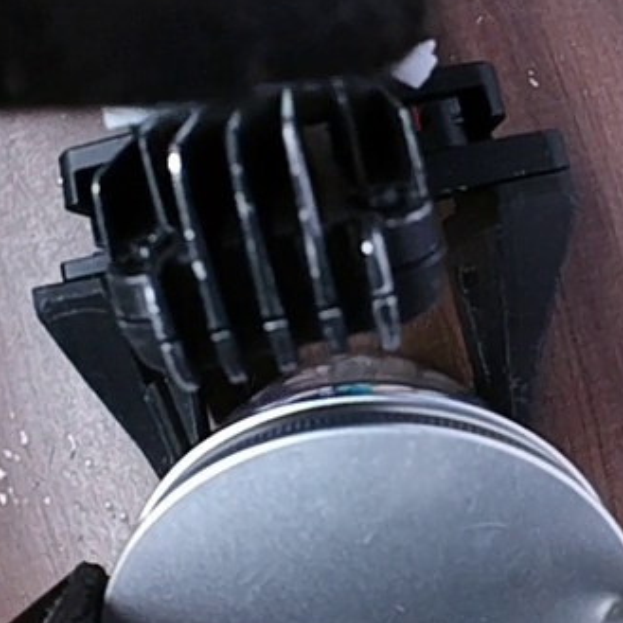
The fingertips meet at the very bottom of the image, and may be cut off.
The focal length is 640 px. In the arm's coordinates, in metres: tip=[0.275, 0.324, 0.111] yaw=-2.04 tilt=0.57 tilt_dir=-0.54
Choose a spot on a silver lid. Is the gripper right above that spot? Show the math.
Silver lid: pixel (360, 555)
Spot straight below the gripper: (377, 606)
Offset right in the image ≈ -0.003 m
Offset up in the image ≈ 0.014 m
Image right, in the arm's axes = (cos(yaw), sin(yaw)) = (cos(-2.04), sin(-2.04)) = (-0.452, -0.892)
Image up, in the arm's axes = (-sin(yaw), cos(yaw)) = (0.892, -0.452)
Move = offset right × image right + offset up × image up = -0.003 × (-0.452, -0.892) + 0.014 × (0.892, -0.452) = (0.014, -0.004) m
New position = tip + move = (0.275, 0.324) + (0.014, -0.004) = (0.289, 0.320) m
Length of the move = √(0.014² + (-0.004)²) = 0.015 m
Lined up (within 0.02 m)? 0.015 < 0.02, so yes
